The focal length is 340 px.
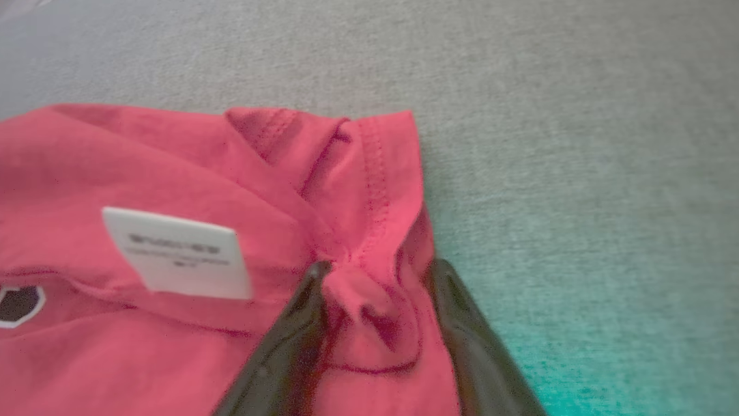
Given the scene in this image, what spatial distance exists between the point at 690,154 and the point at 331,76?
125 mm

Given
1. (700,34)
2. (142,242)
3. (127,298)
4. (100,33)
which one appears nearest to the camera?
(142,242)

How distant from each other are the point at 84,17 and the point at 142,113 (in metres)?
0.185

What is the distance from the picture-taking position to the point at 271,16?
0.568ft

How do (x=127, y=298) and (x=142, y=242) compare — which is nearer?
(x=142, y=242)

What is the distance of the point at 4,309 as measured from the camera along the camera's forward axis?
116 mm

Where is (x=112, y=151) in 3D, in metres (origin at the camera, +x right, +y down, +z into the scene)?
(-0.085, -0.018, 0.113)

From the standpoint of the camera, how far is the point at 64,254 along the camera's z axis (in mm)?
103

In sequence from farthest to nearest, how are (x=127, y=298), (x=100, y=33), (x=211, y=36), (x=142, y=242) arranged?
(x=100, y=33) > (x=211, y=36) > (x=127, y=298) > (x=142, y=242)

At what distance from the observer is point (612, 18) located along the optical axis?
13.0cm

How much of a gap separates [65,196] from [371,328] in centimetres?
11.3

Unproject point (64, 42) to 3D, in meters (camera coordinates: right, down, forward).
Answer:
(-0.196, -0.106, 0.221)

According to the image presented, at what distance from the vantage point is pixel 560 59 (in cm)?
12.4

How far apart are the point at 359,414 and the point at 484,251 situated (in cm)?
5.5

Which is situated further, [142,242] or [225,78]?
[225,78]

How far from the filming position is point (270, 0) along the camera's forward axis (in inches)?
7.18

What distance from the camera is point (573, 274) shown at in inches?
3.46

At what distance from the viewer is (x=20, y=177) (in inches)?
4.44

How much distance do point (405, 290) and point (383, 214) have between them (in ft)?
0.081

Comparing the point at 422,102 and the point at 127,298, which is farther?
the point at 422,102

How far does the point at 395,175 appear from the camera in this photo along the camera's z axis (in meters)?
0.105

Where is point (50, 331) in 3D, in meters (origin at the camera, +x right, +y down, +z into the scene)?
(-0.104, 0.040, 0.103)

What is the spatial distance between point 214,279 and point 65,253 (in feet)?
0.191
